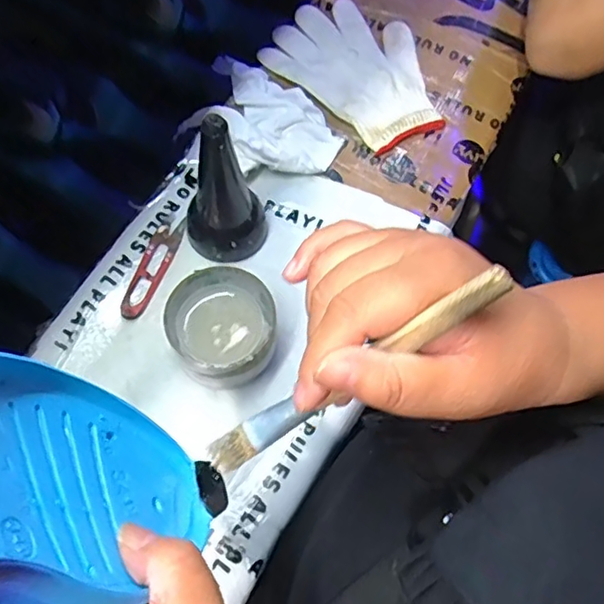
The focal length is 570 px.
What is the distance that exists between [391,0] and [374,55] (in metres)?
0.10

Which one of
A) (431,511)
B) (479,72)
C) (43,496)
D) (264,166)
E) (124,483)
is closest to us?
(43,496)

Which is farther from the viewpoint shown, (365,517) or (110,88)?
(110,88)

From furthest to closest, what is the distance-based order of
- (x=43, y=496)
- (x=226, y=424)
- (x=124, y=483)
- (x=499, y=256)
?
1. (x=499, y=256)
2. (x=226, y=424)
3. (x=124, y=483)
4. (x=43, y=496)

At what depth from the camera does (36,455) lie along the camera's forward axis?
202 mm

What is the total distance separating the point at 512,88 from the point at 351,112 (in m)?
0.18

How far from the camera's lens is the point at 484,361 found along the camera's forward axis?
0.22 m

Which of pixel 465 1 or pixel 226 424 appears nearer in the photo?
pixel 226 424

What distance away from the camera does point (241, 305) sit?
0.44m

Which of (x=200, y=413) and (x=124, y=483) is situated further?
(x=200, y=413)

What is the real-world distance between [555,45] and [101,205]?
45.2 cm

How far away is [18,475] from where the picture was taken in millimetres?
189

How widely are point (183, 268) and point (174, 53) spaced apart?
296mm

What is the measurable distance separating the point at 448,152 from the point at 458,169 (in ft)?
0.08

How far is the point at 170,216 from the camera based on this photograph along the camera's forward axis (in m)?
0.52

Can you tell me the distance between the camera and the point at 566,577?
0.18m

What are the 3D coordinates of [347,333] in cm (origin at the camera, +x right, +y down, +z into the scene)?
(1.7, 1.2, 21.0)

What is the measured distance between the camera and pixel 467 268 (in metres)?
0.21

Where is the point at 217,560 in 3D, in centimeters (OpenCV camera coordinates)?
(-6.1, 18.6, 41.1)

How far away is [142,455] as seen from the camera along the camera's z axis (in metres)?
0.25

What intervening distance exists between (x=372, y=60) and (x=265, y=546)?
18.88 inches

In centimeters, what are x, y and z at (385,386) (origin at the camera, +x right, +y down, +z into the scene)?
(3.0, 3.0, 20.2)

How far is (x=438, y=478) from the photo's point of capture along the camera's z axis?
11.09 inches
